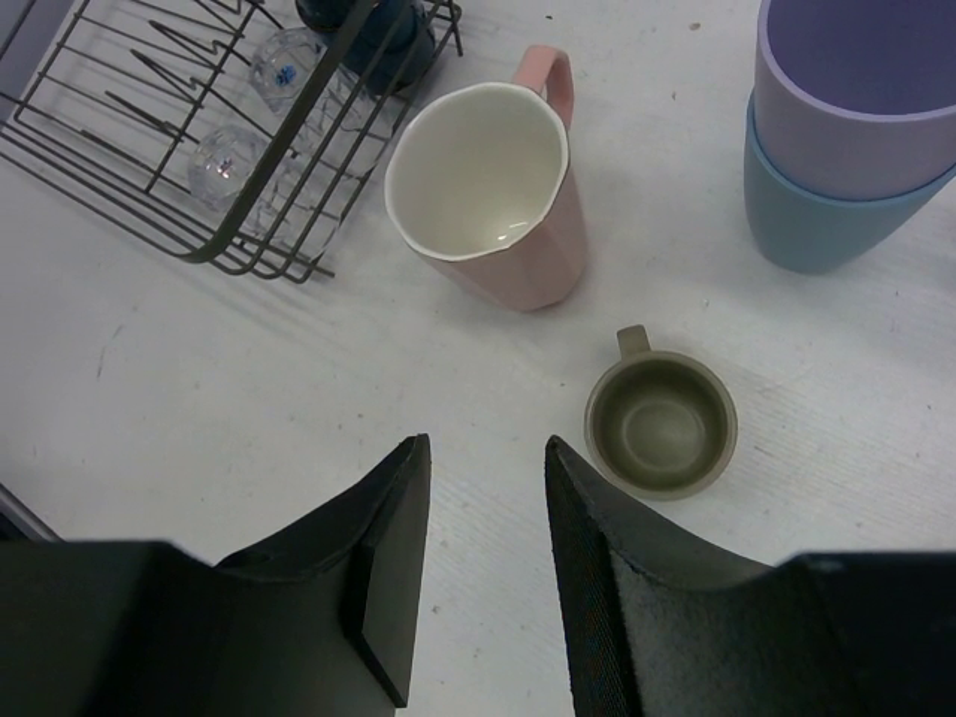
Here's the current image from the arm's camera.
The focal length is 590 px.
Suppose a tracker confused the two and placed the pale blue cup at (808, 232) at the pink cup at (483, 202)'s location. In the image, is its error toward the right or left? left
If tape were laid horizontally from the left edge of the picture, which would it reach using less tape, the lavender tumbler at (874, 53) or the blue mug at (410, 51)? the blue mug
If this image were spun half a turn, would the gripper appear left of the lavender tumbler? no
With view-space z negative in front of the camera, would the lavender tumbler or the blue mug have a z of smaller magnitude? Answer the lavender tumbler or the blue mug. the lavender tumbler
Nudging the blue mug sideways with fingers on its left side in the camera's view: away from the gripper or toward the gripper? toward the gripper
Suppose a sound pulse were emitted from the camera. Which would it hit sooner, the lavender tumbler or the blue mug? the lavender tumbler
